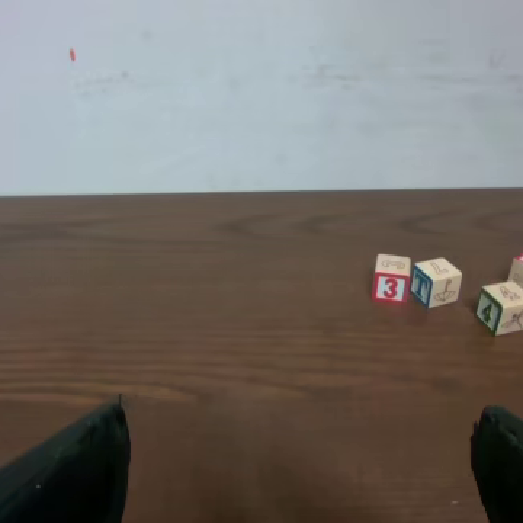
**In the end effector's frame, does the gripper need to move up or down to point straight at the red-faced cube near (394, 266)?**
down

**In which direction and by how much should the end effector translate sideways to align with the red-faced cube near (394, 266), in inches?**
3.1 in right

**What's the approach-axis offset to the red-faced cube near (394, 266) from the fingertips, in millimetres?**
295 mm

